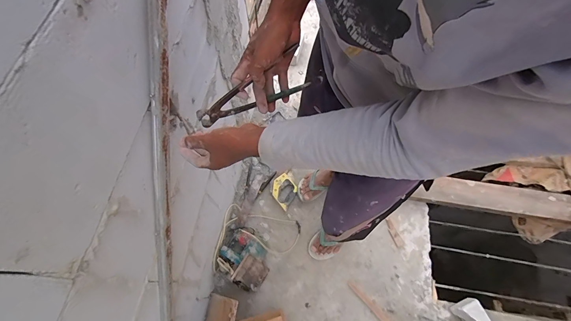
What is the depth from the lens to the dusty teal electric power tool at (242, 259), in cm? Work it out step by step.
Opposite edges: (222, 243), (266, 275)
True size across the line of sight ≈ 21.6 cm
Size in pixels = √((266 − 222)² + (275 − 243)²) = 54 px
Focal length ≈ 280 px
Depth = focal length × true size / size in pixels = 280 × 21.6 / 54 = 112.0 cm
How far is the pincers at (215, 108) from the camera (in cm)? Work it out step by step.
Opposite edges: (196, 117), (299, 44)
True size across the line of sight ≈ 22.1 cm
Size in pixels = √((299 − 196)² + (117 − 44)²) = 126 px
Depth = focal length × true size / size in pixels = 280 × 22.1 / 126 = 49.1 cm
